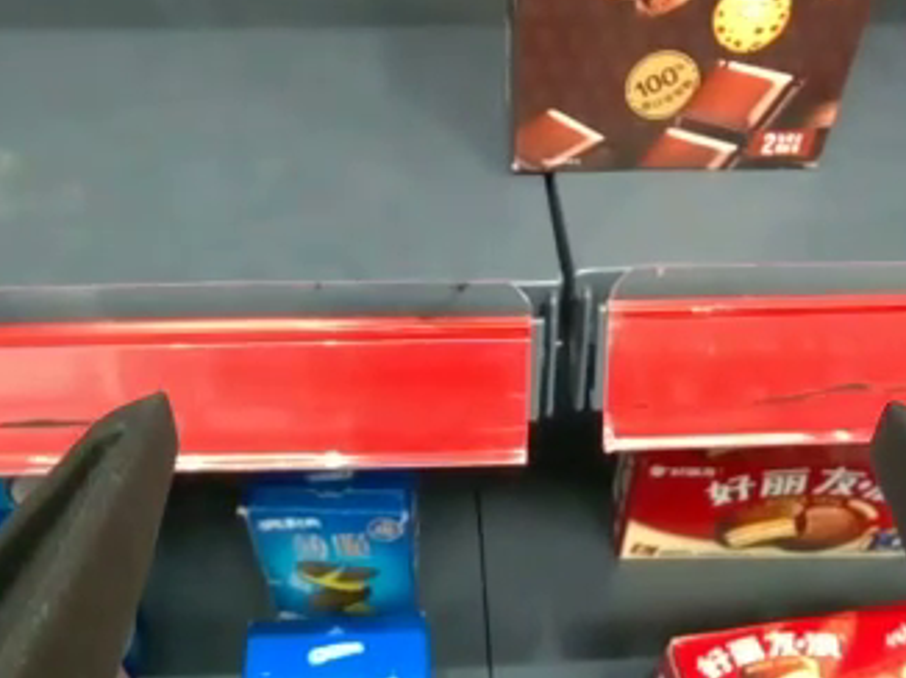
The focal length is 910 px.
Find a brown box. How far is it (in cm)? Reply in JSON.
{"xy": [676, 56], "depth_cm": 23.6}
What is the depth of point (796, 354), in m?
0.238
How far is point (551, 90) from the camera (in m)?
0.243
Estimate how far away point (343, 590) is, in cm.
57.9
